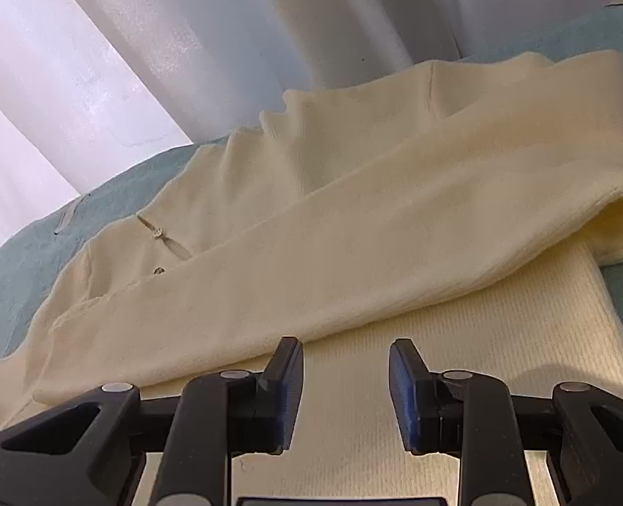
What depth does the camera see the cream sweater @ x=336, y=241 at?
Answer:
Approx. 25.0 cm.
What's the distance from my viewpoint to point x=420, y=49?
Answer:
Approx. 44.4 cm.
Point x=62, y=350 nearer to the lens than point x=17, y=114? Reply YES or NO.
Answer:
YES.
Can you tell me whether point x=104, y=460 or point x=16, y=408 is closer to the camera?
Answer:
Point x=104, y=460.
